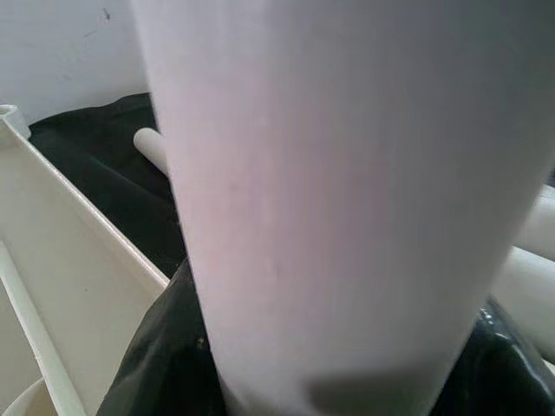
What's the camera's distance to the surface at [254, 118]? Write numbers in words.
Five centimetres
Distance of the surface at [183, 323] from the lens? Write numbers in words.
Six centimetres
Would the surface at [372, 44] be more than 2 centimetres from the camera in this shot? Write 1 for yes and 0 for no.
1
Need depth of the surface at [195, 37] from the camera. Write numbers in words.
Four centimetres
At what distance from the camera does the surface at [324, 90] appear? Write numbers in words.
Four centimetres
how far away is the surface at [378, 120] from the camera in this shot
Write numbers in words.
Four centimetres
